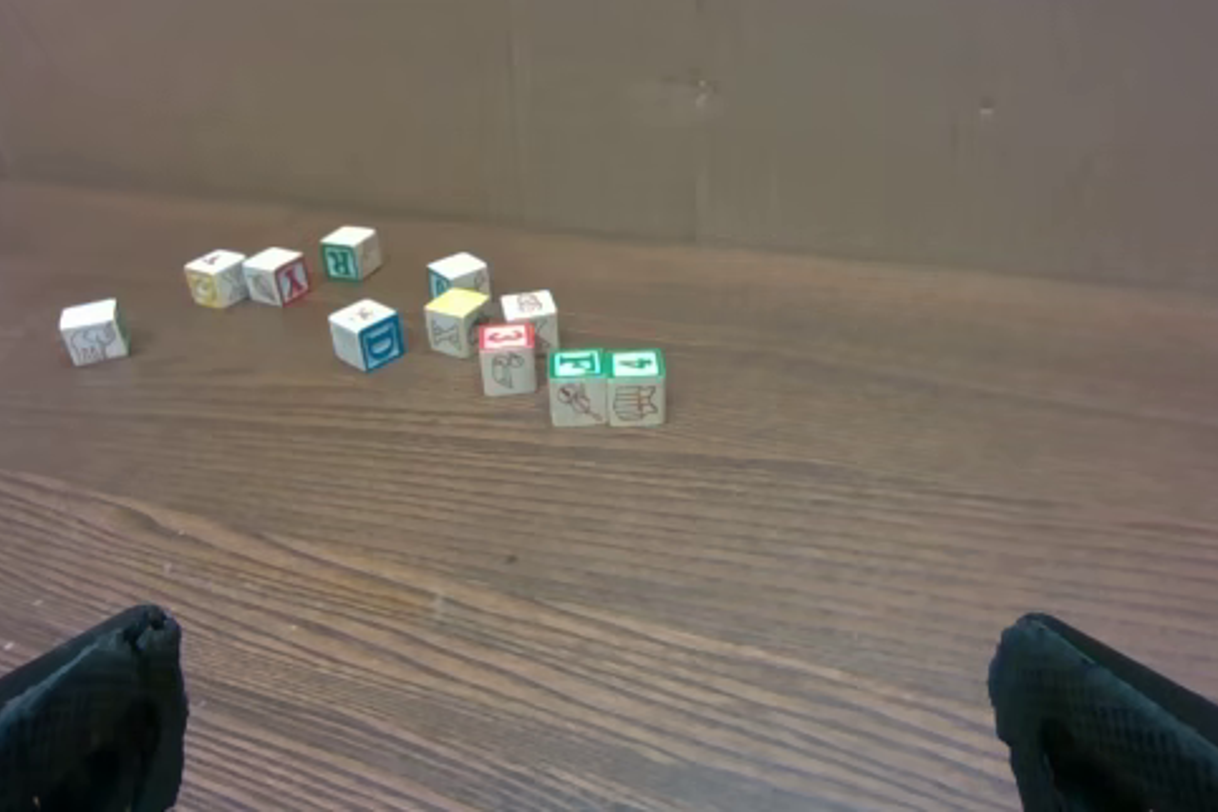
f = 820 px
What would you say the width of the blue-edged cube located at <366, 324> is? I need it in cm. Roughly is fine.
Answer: 4cm.
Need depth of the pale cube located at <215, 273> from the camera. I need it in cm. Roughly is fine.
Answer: 56cm.
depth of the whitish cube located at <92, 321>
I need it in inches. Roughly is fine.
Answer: 20in.
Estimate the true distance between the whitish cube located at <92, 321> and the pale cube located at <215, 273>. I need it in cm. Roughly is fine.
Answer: 8cm.
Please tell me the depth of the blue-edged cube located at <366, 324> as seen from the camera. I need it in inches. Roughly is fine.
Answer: 19in.
